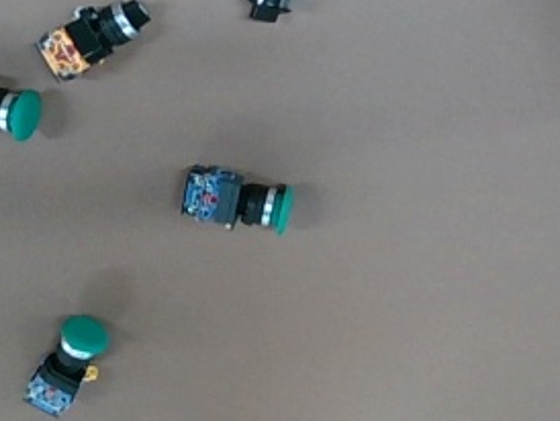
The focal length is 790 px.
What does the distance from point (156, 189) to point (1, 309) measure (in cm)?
16.5

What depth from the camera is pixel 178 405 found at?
26.51 inches

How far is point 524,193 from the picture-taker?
60.1 centimetres

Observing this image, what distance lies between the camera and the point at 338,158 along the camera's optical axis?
59.8 centimetres

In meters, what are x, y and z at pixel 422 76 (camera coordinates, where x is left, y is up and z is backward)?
(-0.105, 0.099, -0.575)

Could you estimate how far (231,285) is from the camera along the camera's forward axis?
63.6cm

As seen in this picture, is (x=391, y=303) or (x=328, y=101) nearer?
(x=328, y=101)

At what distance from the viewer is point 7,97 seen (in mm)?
568

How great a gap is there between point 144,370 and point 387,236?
9.00 inches

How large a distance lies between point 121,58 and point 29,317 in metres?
0.226

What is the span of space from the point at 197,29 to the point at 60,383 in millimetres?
296

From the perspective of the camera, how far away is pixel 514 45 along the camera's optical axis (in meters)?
0.565

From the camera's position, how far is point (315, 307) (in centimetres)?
63.9

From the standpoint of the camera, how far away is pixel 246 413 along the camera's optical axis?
0.673 meters

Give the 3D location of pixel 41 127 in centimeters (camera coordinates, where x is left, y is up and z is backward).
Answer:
(17.8, 6.3, -59.9)

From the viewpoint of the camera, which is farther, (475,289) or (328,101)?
(475,289)

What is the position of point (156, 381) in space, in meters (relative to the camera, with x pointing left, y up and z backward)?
(0.101, -0.139, -0.666)

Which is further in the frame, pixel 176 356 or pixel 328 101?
pixel 176 356

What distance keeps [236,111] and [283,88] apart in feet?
0.128

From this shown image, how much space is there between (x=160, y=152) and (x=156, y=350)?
167 millimetres

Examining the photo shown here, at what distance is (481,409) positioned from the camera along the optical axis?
0.664 metres
